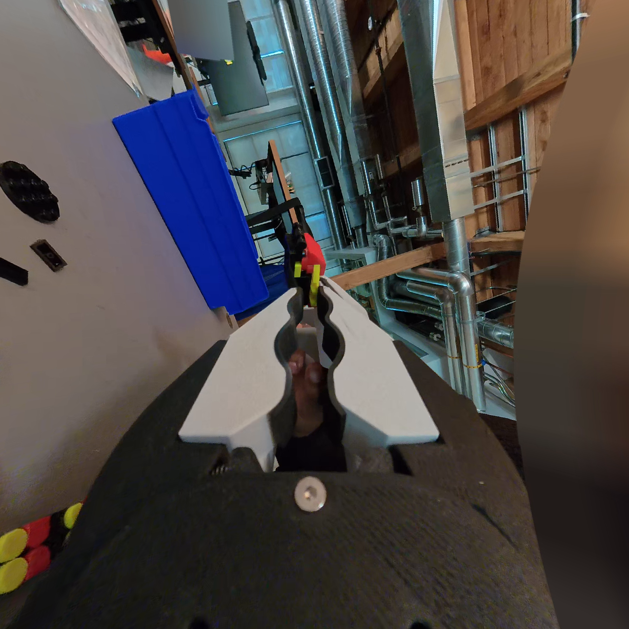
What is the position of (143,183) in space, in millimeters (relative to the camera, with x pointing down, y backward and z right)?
(-165, -333, -216)

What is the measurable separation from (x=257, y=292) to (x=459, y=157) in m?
2.851

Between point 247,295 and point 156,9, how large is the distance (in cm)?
246.2

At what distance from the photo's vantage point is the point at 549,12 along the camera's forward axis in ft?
6.511

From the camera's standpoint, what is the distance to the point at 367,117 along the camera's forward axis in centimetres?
430.3

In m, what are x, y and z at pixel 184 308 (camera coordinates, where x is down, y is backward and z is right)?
(-0.008, -0.330, -0.163)

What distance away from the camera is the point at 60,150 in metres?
0.191

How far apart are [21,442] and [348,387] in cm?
13.3

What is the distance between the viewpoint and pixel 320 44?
4.300m

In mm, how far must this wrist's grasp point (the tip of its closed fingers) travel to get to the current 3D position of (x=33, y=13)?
335

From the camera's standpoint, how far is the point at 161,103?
30.1cm

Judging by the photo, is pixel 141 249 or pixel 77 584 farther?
pixel 141 249

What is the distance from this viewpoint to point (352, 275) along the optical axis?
9.933ft

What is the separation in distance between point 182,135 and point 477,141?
361.4cm

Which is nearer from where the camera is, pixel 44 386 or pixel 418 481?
pixel 418 481

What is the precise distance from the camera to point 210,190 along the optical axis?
1.154ft

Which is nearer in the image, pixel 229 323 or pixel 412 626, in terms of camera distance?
pixel 412 626

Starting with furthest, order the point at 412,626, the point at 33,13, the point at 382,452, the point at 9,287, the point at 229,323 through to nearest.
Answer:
the point at 229,323 > the point at 33,13 > the point at 9,287 > the point at 382,452 > the point at 412,626

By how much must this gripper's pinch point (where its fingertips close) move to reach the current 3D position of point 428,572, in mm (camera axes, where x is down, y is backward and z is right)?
(55, 111, 18)

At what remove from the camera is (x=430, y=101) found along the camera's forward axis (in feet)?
7.634

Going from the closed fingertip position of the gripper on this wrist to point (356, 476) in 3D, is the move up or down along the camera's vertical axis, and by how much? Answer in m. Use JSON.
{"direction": "down", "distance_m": 0.047}

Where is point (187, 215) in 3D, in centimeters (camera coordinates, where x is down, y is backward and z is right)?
(-13.6, -36.3, -17.5)

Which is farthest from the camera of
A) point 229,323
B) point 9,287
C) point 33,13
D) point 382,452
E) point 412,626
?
point 229,323

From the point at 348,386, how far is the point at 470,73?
12.688 ft

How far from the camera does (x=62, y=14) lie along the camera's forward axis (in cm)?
26.9

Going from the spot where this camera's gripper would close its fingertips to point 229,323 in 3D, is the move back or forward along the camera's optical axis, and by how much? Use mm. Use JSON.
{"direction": "forward", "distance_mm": 404}

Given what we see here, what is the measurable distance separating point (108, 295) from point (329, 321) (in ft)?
0.581
